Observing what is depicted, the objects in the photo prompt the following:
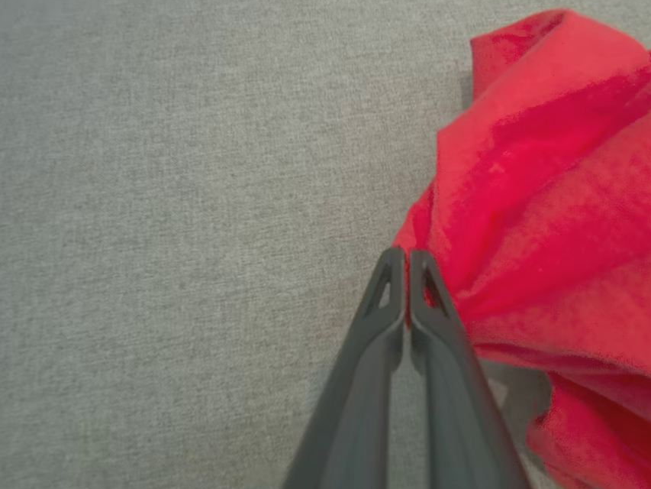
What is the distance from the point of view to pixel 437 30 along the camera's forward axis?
0.564 feet

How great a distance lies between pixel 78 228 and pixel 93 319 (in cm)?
3.7

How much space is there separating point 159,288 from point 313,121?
88 millimetres

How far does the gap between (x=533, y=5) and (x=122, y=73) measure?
201mm

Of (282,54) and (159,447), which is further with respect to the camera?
(282,54)

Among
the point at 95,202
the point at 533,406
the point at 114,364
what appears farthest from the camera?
the point at 95,202

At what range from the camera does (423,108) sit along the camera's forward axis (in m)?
0.16

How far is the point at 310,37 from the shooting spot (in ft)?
0.59

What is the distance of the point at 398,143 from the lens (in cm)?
15.2

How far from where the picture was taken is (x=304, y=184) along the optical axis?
0.497 ft

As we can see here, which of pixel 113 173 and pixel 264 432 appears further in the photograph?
pixel 113 173

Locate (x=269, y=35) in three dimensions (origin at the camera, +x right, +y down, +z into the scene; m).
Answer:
(-0.026, -0.100, 0.182)

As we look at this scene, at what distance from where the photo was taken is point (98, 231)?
0.515ft

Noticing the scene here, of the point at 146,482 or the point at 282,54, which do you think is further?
the point at 282,54

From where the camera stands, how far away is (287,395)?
0.13 metres

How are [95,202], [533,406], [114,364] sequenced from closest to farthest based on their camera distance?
1. [533,406]
2. [114,364]
3. [95,202]

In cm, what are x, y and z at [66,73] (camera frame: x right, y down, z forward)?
(-11.9, -7.9, 18.8)

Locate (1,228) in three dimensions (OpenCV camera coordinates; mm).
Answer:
(-126, -6, 163)

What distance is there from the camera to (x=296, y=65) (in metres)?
0.17

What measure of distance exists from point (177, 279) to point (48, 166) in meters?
0.08

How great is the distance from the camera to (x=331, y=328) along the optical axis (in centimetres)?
13.3

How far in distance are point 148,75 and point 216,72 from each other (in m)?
0.03

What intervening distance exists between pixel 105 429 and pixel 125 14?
0.625 ft
